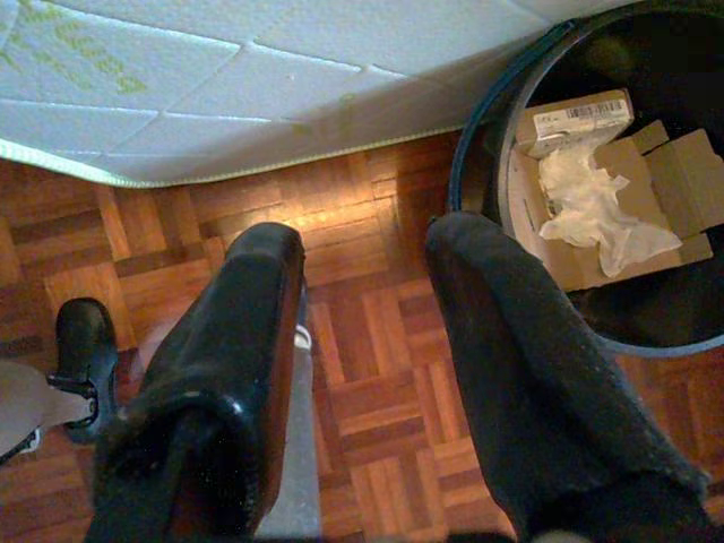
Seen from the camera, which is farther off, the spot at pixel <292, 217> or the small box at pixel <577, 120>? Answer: The spot at pixel <292, 217>.
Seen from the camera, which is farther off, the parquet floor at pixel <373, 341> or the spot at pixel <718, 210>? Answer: The parquet floor at pixel <373, 341>.
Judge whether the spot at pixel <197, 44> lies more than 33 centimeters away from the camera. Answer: nope
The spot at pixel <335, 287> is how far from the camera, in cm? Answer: Approximately 66.0 centimeters.
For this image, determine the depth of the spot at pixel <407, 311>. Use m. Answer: The depth is 0.674 meters.
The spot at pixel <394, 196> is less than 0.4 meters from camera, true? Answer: nope
